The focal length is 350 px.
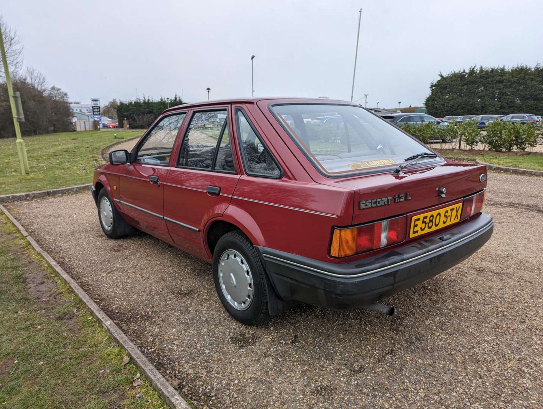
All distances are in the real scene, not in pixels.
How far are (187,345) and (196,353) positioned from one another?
0.13m

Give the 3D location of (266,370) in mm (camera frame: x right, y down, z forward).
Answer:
(-34, 1092, 2273)

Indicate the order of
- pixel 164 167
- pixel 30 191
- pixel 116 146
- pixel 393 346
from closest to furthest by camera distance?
pixel 393 346 < pixel 164 167 < pixel 30 191 < pixel 116 146

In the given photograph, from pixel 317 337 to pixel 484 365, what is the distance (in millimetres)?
1108

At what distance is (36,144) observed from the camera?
22.1 meters

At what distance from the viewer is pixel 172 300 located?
10.5ft

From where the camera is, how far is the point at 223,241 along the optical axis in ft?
8.93

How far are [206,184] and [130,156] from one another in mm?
1660

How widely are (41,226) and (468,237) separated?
594 centimetres

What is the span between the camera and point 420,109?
44.6m

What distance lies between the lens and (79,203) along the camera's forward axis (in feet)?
23.5

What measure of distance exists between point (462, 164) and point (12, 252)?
5.17m

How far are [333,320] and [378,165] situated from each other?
129 cm

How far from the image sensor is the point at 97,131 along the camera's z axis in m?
36.6

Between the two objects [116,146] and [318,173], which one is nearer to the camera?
[318,173]

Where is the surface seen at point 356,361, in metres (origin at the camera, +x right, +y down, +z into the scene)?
(0.57, 1.06, 2.35)

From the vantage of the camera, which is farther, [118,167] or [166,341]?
[118,167]

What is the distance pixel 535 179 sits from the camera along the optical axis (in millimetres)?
8289

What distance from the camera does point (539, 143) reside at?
12016mm

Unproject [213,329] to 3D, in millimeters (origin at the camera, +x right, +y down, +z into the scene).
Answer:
(-457, 989, 2750)

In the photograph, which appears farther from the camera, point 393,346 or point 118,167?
point 118,167

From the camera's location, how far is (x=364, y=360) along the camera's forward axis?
2357 mm

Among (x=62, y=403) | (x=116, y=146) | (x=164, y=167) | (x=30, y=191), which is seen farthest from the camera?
(x=116, y=146)
